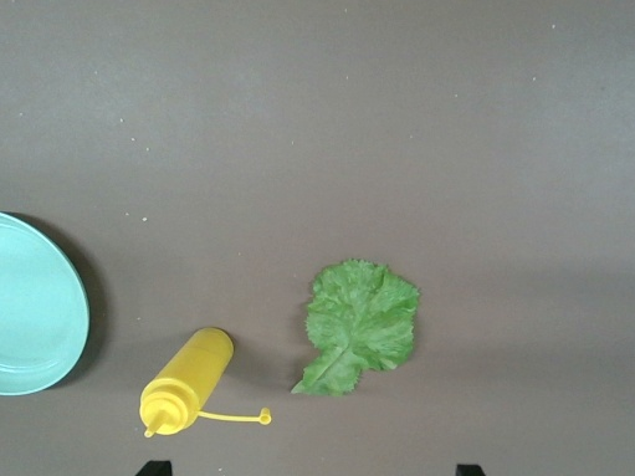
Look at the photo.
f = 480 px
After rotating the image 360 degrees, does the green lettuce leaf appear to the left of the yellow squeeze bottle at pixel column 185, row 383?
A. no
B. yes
A
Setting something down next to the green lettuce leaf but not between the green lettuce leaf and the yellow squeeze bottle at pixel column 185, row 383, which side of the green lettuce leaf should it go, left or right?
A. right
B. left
A
